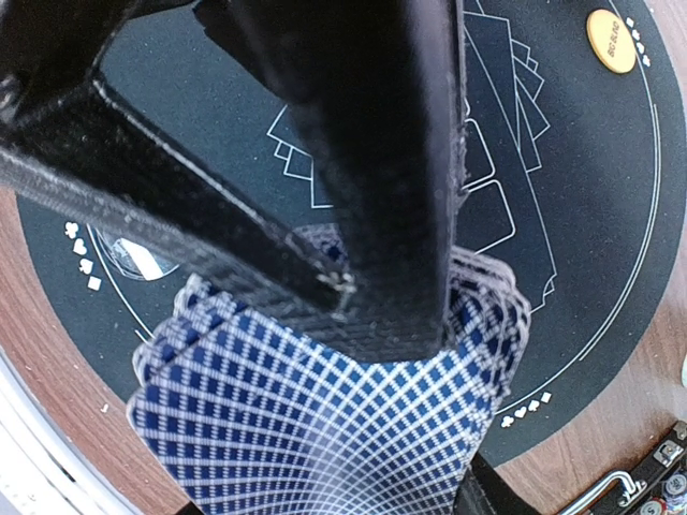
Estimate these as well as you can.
1. Which of the two, the spot at column 441, row 335 or the orange disc at column 612, row 41, is further from the camera?
the orange disc at column 612, row 41
2. Estimate the true distance between the spot at column 246, row 108 and the orange disc at column 612, row 41.
24.8 centimetres
3. which of the spot at column 313, row 402 and the spot at column 511, row 170 does the camera see from farther away
the spot at column 511, row 170
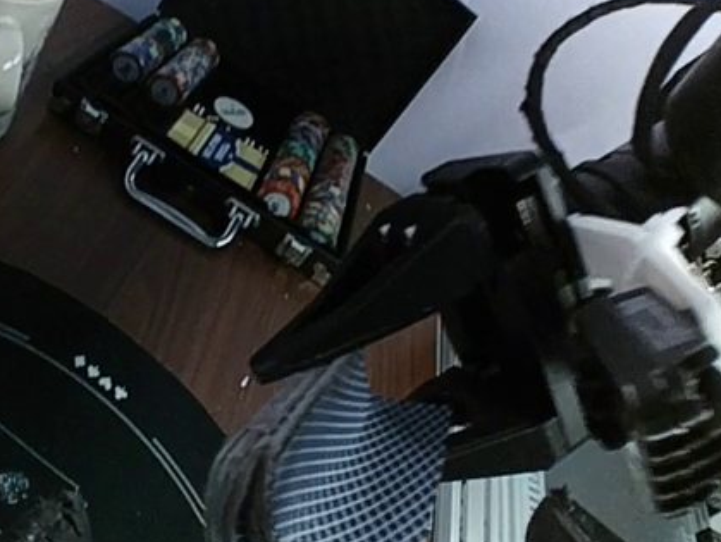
4. Which of the two, the spot at column 222, row 477 or the spot at column 16, row 160, is further from the camera?
the spot at column 16, row 160
5. Estimate the true distance between the spot at column 222, row 477 and the spot at column 566, row 272.
11.3 centimetres
6. which of the spot at column 154, row 135 and the spot at column 566, row 272 does the camera see from farther away
the spot at column 154, row 135
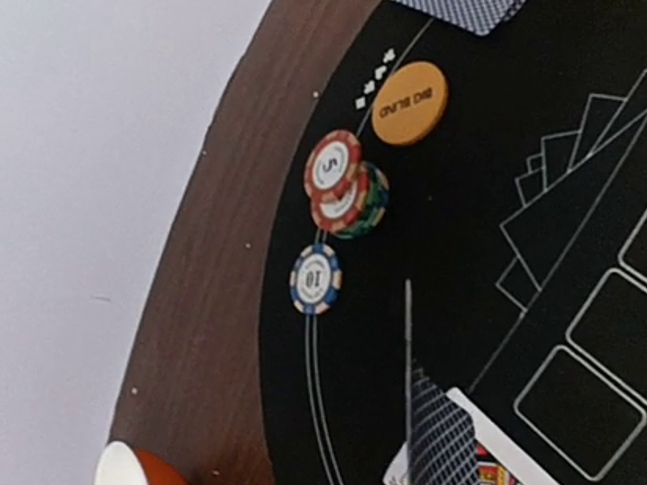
7. Which of the two, the spot at column 182, row 157 or the orange big blind disc at column 409, row 104, is further from the camera?
the spot at column 182, row 157
8. Estimate the true distance between the spot at column 420, row 10 and the orange big blind disc at column 409, row 104.
6.7 centimetres
9. which of the spot at column 506, row 432 and the spot at column 393, row 105 does the camera see from farther away
the spot at column 393, row 105
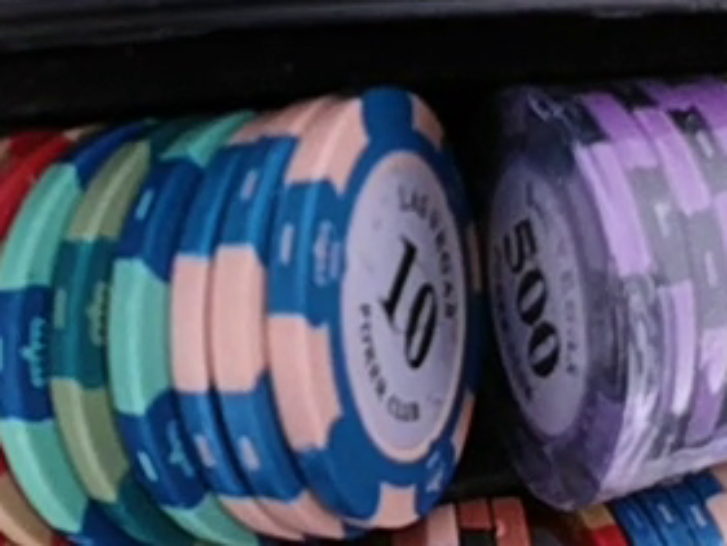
10. Estimate the true distance between the black case at column 60, row 14 and the spot at column 578, row 47.
4.6 centimetres
